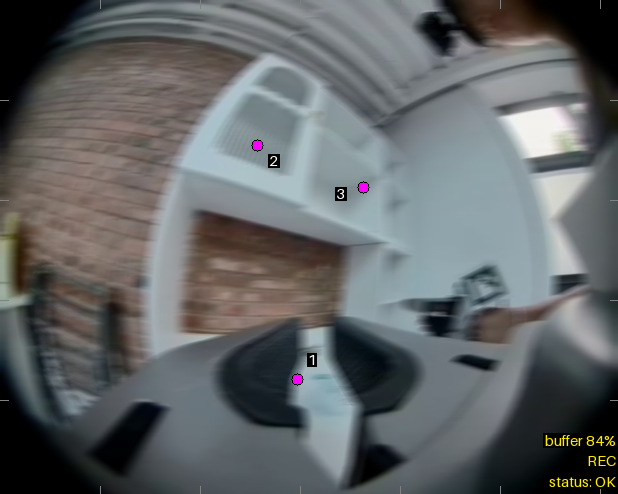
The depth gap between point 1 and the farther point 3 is 13.7 inches.
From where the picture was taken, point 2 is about 11.7 inches away.
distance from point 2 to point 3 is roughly 22.5 inches
